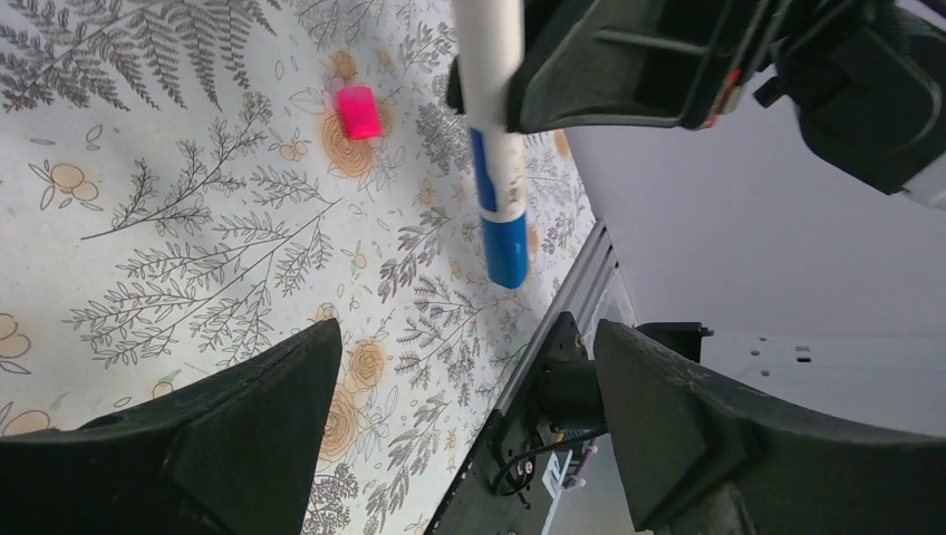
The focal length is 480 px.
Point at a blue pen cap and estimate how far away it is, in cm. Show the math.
Location: (503, 234)
Edges: (485, 254), (526, 250)
Span in pixels = sqrt((526 - 485)**2 + (254 - 250)**2) = 41 px
Real span ~ 1.3 cm
Depth = focal length * real span / span in pixels = 480 * 1.3 / 41 = 15.2 cm
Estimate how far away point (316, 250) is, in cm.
27.8
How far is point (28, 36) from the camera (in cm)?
18.4
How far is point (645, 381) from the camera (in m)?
0.11
